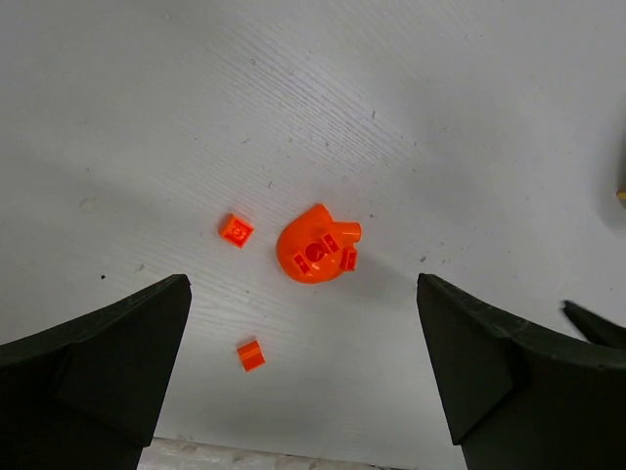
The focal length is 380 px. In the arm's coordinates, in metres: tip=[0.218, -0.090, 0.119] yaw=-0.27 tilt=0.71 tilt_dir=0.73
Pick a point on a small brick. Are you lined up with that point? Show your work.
Small brick: pixel (236, 230)
Going straight down, the gripper lands at: (235, 221)
Error right in the image ≈ 0.001 m
Error up in the image ≈ -0.006 m
Image right, in the arm's axes = (cos(yaw), sin(yaw)) = (cos(-0.27), sin(-0.27)) = (0.964, -0.267)
Image up, in the arm's axes = (-sin(yaw), cos(yaw)) = (0.267, 0.964)
Move = error right × image right + error up × image up = 0.001 × (0.964, -0.267) + (-0.006) × (0.267, 0.964) = (-0.001, -0.006) m
Goal = tip + move = (0.218, -0.090) + (-0.001, -0.006) = (0.217, -0.096) m
Distance to move = √((-0.001)² + (-0.006)²) = 0.006 m
Lined up (within 0.02 m)? 0.006 < 0.02, so yes
